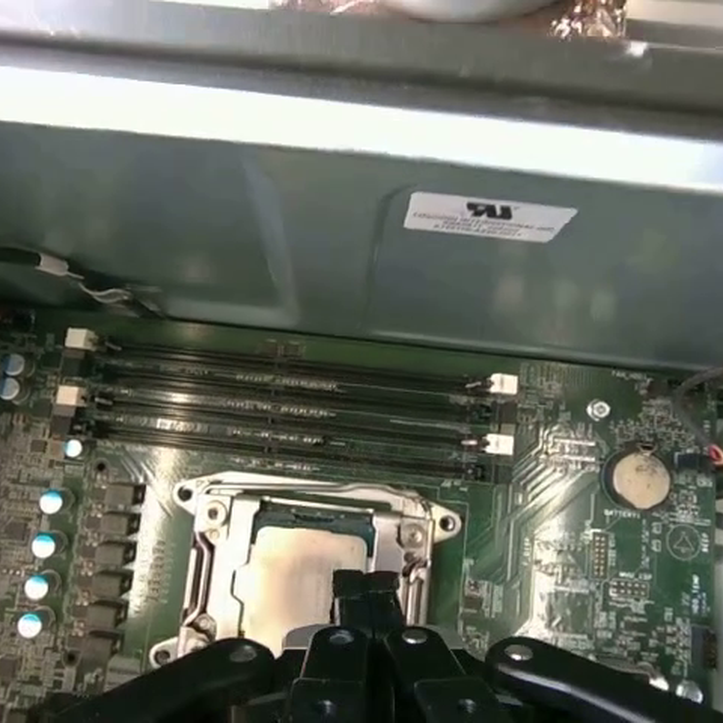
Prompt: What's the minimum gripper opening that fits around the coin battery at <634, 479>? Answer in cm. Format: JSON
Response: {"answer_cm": 2.4}

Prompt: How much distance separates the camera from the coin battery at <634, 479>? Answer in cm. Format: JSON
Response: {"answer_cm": 20.9}

